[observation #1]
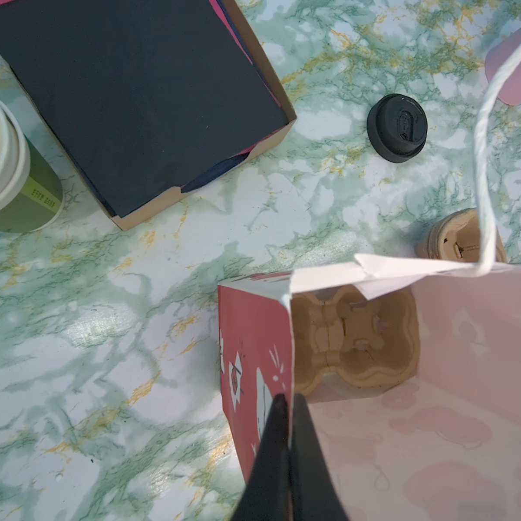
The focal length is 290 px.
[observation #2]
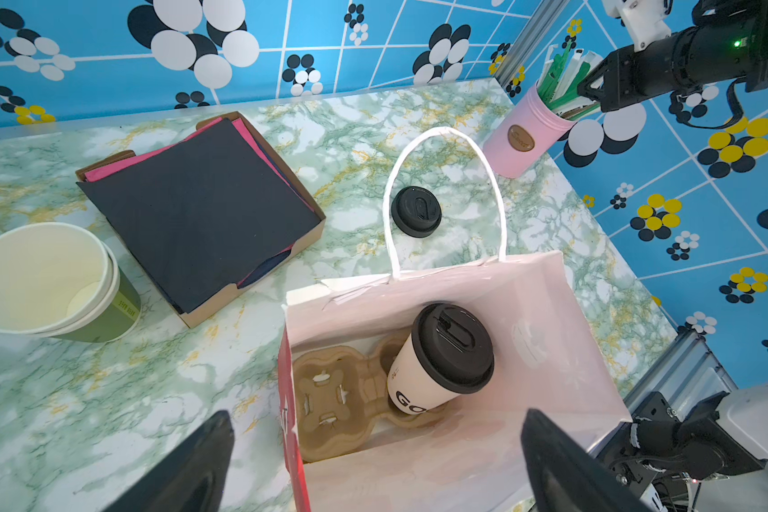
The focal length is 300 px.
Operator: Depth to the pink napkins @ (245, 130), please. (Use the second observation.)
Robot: Approx. 41.0 centimetres
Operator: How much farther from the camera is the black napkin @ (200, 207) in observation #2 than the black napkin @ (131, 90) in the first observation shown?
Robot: 9.1 centimetres
